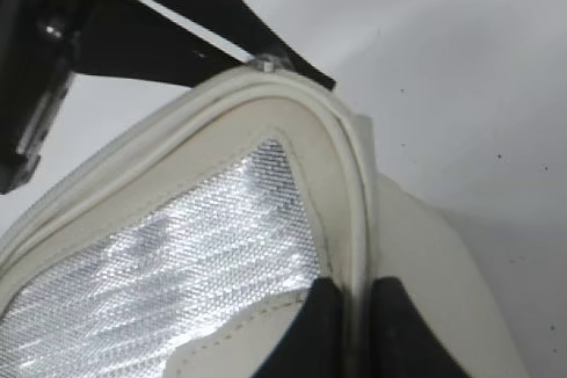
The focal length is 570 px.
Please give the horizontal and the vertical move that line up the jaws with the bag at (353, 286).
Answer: Left 0 centimeters; up 1 centimeter.
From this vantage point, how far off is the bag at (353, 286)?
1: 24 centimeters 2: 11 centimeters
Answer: 2
